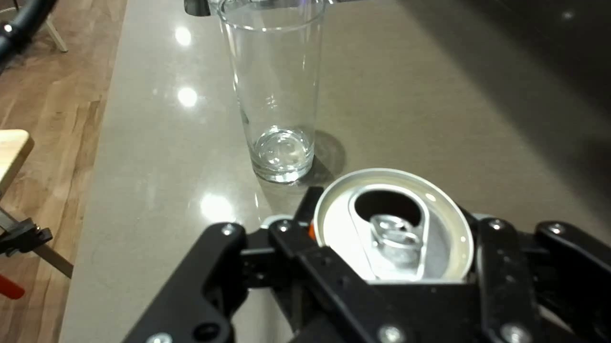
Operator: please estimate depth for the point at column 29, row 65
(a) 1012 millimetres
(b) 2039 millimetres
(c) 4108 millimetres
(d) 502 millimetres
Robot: (b)
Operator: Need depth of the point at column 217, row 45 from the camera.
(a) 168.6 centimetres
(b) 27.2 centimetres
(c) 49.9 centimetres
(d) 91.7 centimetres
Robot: (c)
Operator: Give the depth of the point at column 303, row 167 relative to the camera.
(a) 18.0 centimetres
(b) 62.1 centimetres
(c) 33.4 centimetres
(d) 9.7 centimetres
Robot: (c)
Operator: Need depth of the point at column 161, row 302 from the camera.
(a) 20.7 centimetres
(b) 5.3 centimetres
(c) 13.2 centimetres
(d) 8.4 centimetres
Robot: (d)
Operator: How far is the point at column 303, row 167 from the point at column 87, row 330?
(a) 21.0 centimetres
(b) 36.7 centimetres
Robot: (a)
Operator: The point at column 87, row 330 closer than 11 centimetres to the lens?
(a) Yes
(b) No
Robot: (b)
